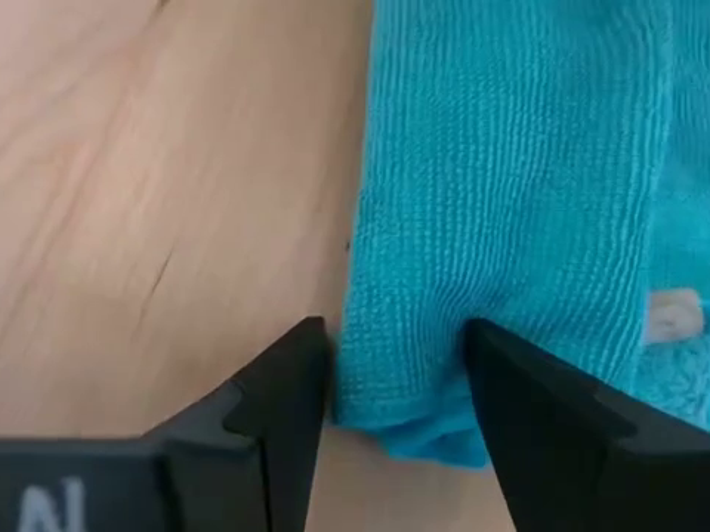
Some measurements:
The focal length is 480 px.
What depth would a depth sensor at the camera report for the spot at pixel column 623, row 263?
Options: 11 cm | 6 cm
11 cm
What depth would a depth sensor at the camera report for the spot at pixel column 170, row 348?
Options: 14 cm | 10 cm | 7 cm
10 cm
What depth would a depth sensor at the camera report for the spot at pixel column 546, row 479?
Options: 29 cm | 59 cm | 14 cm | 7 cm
7 cm
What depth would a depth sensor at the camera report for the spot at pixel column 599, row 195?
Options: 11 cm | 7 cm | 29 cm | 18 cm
11 cm
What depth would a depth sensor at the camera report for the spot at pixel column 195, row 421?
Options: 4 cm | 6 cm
6 cm
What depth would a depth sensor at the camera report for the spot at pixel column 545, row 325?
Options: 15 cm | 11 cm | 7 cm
11 cm
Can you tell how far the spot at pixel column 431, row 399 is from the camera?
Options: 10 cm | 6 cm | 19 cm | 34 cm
10 cm
